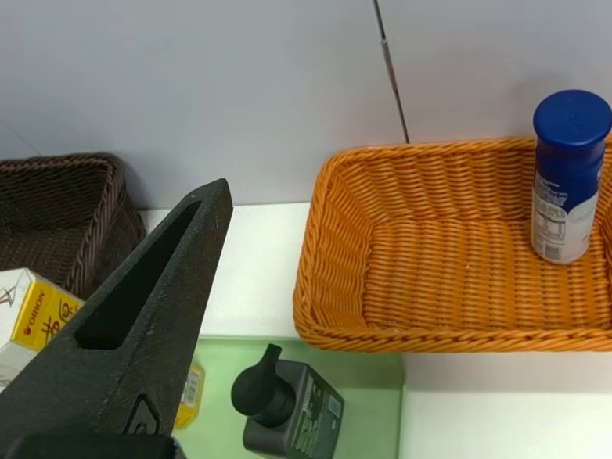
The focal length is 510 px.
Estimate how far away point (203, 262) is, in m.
0.101
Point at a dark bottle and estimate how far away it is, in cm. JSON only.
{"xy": [286, 398], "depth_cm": 33.4}
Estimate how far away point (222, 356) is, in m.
0.493
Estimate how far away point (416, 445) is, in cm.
41.6
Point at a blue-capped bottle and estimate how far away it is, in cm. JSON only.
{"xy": [571, 120], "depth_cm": 33.0}
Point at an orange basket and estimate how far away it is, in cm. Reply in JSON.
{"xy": [425, 277], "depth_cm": 48.7}
